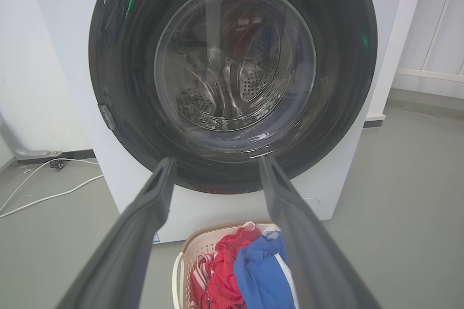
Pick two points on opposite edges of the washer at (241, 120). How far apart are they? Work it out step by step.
Real size ≈ 60.2 cm
Edges: (82, 120), (363, 120)
Size in pixels = 363 - 82 = 281 px
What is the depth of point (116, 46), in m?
0.327
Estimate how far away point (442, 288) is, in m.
0.493
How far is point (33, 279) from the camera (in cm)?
57.6
